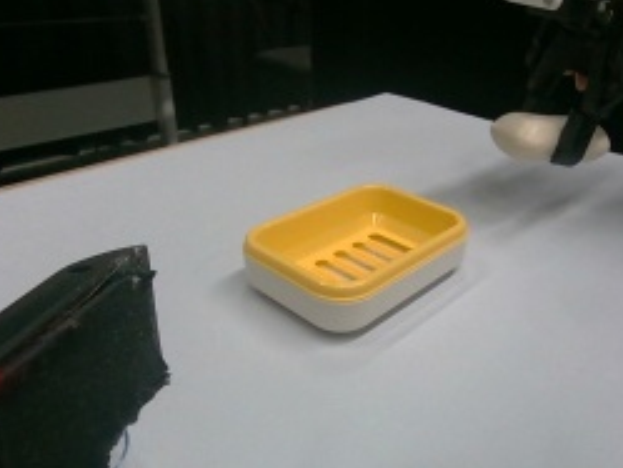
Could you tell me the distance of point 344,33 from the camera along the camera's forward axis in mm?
1096

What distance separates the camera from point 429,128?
0.64 meters

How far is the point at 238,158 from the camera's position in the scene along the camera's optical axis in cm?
55.4

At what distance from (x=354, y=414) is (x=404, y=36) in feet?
2.78

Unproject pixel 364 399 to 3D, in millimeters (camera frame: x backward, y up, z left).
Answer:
(-262, -81, -26)

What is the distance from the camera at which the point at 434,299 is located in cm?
33.4

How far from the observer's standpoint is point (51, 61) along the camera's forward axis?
6.926 feet

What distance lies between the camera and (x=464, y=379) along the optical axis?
27.1cm

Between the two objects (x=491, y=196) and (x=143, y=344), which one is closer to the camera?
(x=143, y=344)

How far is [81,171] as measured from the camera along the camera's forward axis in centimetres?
52.2

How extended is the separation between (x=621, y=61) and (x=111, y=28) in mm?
2191

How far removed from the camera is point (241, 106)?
266.6 centimetres

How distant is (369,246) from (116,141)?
2171 millimetres

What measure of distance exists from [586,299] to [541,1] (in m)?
0.19

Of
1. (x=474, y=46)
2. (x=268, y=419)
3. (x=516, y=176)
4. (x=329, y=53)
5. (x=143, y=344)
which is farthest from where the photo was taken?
(x=329, y=53)

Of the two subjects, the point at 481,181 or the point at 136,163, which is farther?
the point at 136,163

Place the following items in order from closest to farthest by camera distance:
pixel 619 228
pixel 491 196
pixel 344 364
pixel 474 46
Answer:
1. pixel 344 364
2. pixel 619 228
3. pixel 491 196
4. pixel 474 46

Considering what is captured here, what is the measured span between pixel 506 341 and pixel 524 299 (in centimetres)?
4.7

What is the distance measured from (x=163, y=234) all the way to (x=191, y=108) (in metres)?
2.23

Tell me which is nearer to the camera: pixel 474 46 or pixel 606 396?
pixel 606 396

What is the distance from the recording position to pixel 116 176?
1.690 ft

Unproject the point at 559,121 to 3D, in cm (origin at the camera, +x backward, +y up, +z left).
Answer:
(-39.2, 8.5, -18.6)

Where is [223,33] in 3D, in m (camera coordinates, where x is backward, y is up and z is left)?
(-2.486, 0.884, 0.378)
